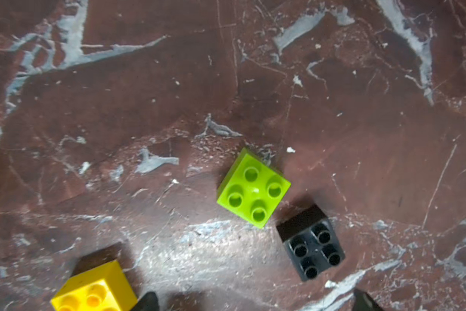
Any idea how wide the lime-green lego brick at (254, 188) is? About 0.034 meters
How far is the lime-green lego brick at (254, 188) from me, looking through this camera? About 0.146 meters
